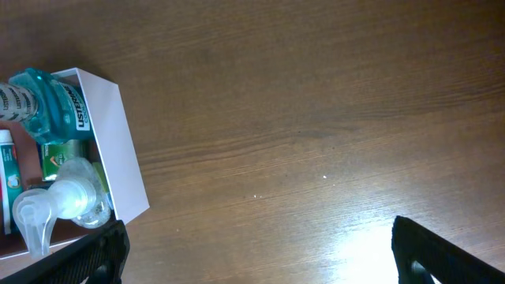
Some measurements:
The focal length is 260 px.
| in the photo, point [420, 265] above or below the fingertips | below |
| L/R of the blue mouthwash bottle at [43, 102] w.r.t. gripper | left |
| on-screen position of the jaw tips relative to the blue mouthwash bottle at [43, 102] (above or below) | below |
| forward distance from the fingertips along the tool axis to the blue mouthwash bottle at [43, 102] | 165 mm |
